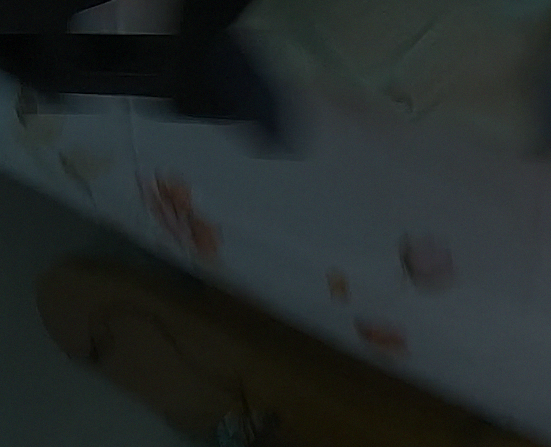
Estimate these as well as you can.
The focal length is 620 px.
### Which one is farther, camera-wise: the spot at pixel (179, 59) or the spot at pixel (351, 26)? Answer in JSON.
{"result": "spot at pixel (351, 26)"}

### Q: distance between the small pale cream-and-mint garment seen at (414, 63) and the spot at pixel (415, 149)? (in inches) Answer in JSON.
{"result_in": 1.7}

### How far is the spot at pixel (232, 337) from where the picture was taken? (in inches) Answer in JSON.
{"result_in": 26.9}

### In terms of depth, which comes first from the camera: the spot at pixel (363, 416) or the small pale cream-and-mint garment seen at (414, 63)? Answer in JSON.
{"result": "small pale cream-and-mint garment seen at (414, 63)"}

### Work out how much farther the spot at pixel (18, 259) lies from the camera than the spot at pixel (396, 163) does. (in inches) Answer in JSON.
{"result_in": 40.5}

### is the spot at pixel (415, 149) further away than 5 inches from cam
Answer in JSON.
{"result": true}

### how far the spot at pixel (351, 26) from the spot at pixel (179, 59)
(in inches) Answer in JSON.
{"result_in": 5.9}

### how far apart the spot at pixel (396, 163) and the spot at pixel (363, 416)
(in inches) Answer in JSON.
{"result_in": 17.0}

